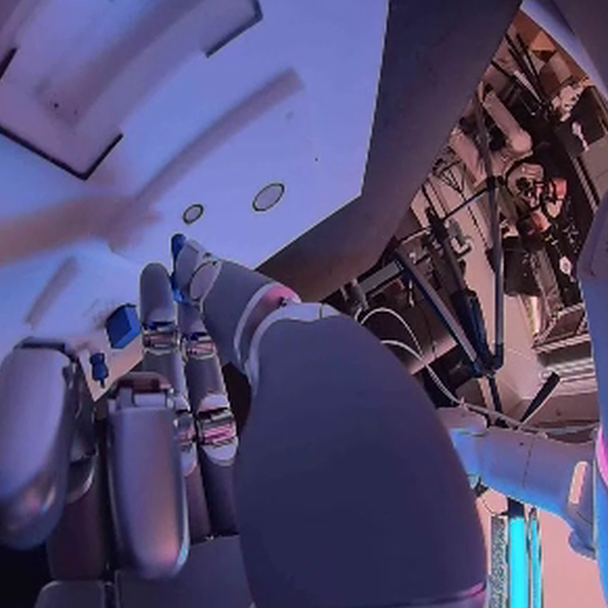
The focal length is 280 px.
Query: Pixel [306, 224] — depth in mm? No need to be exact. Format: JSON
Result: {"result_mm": 264}
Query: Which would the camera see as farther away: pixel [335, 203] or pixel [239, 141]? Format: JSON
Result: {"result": "pixel [335, 203]"}
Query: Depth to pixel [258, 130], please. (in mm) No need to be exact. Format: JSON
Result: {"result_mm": 128}
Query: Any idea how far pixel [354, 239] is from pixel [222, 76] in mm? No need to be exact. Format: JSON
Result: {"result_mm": 333}
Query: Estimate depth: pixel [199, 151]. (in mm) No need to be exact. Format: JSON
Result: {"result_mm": 117}
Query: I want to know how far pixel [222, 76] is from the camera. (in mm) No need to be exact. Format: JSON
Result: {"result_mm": 95}
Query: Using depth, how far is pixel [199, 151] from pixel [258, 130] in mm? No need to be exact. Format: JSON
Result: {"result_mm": 29}
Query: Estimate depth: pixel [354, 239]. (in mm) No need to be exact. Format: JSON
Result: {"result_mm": 413}
